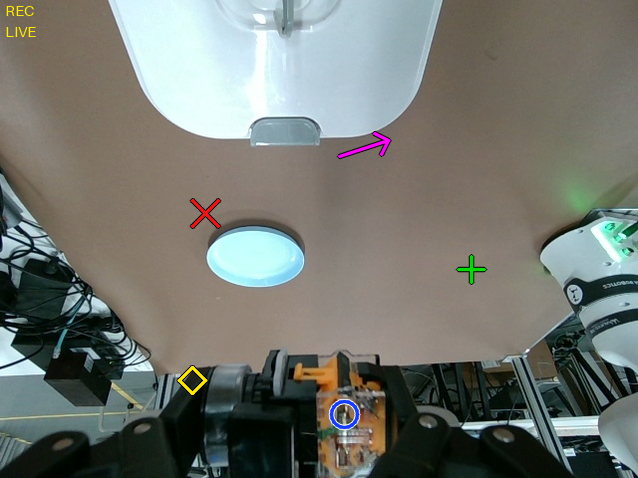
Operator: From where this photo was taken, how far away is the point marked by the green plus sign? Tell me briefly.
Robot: It's 850 millimeters away.
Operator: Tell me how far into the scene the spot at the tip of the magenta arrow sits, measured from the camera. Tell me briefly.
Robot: About 562 millimeters.
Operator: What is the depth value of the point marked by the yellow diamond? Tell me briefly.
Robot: I'd estimate 140 millimeters.
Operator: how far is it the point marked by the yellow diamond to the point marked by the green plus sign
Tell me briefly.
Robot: About 804 millimeters.
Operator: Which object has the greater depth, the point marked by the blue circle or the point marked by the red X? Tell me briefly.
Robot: The point marked by the red X, by depth.
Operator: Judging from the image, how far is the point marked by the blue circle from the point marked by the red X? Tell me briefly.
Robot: Around 575 millimeters, point to point.
